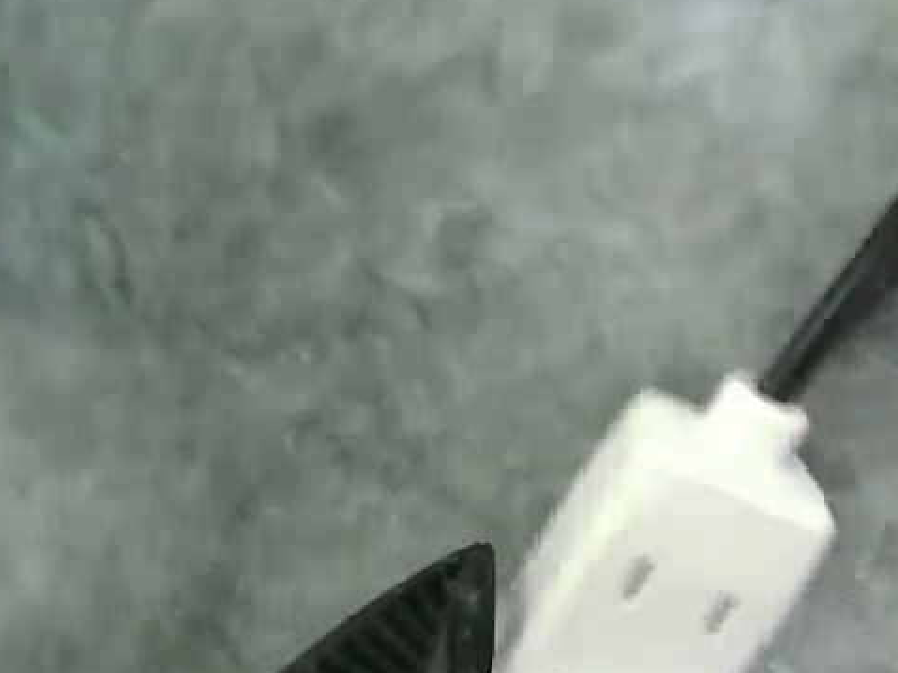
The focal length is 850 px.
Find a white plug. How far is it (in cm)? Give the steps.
Pixel: (689, 534)
Opposite edges: (557, 510), (767, 641)
Span in the image = sqrt((767 - 557)^2 + (641 - 510)^2) = 248 px
True span: about 3.2 cm
Depth = focal length * true span / span in the image = 850 * 3.2 / 248 = 11.0 cm
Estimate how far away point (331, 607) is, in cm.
13.3
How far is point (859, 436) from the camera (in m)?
0.119
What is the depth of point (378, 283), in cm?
11.2
